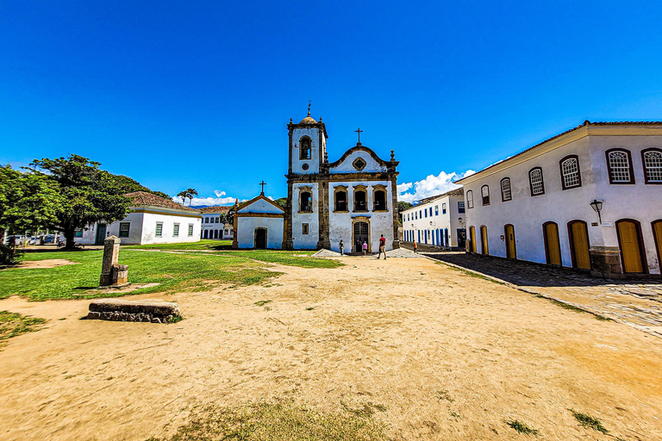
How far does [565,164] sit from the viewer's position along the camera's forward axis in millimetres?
12312

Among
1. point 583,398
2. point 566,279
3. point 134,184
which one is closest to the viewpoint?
point 583,398

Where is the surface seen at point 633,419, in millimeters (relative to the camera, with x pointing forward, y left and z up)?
(2463, -3084, -2031)

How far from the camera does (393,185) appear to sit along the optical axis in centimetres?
2348

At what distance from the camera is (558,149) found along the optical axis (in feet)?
41.5

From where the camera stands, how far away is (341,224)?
78.5 ft

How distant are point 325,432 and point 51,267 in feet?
52.5

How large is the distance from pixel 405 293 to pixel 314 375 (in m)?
5.04

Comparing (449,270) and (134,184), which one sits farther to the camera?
(134,184)

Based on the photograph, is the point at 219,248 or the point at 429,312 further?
the point at 219,248

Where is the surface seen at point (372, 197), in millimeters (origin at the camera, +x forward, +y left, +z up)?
(23578, -4074, 2226)

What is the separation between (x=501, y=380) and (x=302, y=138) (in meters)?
25.7

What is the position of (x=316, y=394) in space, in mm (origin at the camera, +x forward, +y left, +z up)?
(2787, 164, -2011)

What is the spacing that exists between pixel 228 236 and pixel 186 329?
174 ft

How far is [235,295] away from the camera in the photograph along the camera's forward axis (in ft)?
22.7

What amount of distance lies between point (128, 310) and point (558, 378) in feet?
24.1

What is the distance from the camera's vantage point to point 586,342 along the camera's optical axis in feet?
13.7

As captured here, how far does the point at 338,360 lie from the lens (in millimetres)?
3543

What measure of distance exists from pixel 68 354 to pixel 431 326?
6.06m

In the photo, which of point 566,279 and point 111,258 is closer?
point 111,258

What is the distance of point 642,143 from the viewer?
1107 centimetres

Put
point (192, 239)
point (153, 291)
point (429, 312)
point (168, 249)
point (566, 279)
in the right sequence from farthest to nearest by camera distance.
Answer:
point (192, 239) → point (168, 249) → point (566, 279) → point (153, 291) → point (429, 312)

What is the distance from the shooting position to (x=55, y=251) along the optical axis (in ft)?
65.2
